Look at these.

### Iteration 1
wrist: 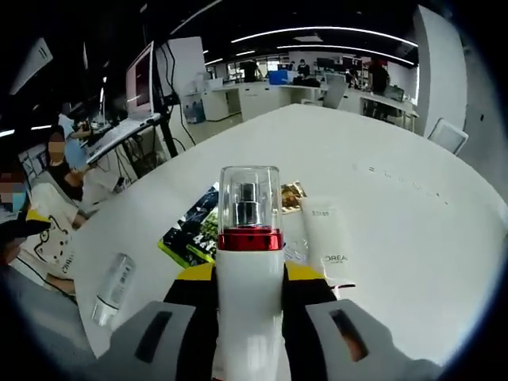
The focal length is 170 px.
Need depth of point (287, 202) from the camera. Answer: 0.260m
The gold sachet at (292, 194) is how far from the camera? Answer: 0.271m

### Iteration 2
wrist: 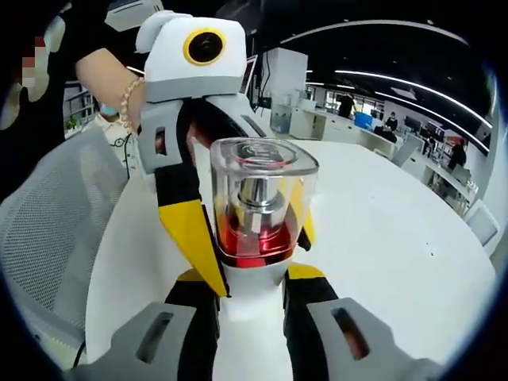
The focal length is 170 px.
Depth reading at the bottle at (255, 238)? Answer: 0.068m
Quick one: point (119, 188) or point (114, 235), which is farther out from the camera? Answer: Point (119, 188)

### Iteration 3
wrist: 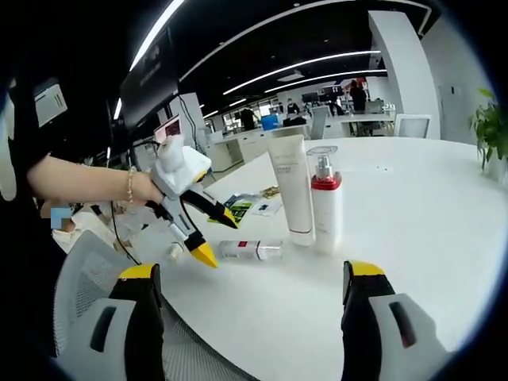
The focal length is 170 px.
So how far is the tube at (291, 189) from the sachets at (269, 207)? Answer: 0.201m
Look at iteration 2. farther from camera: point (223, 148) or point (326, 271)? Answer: Point (326, 271)
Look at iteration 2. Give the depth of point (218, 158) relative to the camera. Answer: 0.064m
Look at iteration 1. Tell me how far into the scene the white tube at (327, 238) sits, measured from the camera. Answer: 0.177m
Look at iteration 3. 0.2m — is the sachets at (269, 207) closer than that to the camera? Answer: No
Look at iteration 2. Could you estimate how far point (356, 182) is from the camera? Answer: 0.423m
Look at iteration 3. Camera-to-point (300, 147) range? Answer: 0.212m
